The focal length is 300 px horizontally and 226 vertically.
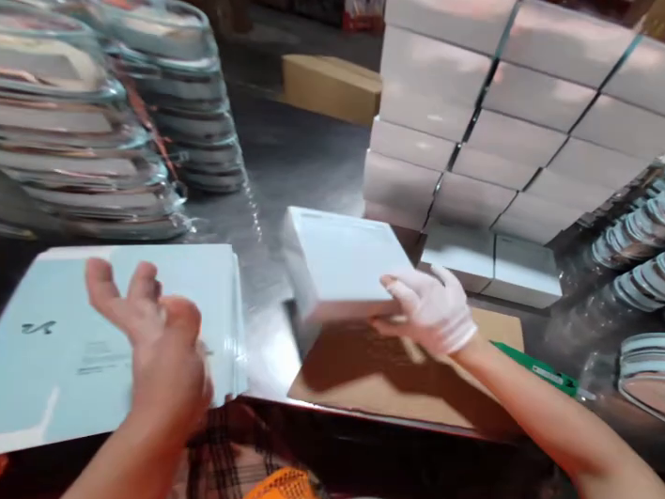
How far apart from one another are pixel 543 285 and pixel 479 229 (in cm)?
20.8

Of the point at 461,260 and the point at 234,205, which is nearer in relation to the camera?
the point at 461,260

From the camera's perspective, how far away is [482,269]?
0.488 m

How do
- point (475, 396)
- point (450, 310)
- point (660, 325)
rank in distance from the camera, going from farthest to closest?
point (660, 325)
point (475, 396)
point (450, 310)

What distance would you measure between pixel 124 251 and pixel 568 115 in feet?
2.158

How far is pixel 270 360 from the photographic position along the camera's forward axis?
0.424 m

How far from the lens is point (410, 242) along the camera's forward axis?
0.690m

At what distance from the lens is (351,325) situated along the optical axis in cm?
46.1

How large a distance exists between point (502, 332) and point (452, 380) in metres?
0.150

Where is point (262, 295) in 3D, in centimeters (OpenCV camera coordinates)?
(-10.8, 10.4, 54.3)

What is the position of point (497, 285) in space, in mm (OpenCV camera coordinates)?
(294, 82, 480)

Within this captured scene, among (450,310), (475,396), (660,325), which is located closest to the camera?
(450,310)

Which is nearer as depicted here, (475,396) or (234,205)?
(475,396)

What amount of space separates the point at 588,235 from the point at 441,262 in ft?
2.113

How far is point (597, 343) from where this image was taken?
0.579m

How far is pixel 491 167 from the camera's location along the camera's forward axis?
0.478 m

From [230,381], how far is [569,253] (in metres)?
0.945

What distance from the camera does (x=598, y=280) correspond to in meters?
0.623

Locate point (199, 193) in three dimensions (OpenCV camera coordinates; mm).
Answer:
(-265, -151, 794)

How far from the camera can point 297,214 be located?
15.22 inches

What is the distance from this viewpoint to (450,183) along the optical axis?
539 millimetres

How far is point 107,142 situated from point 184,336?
37.7cm
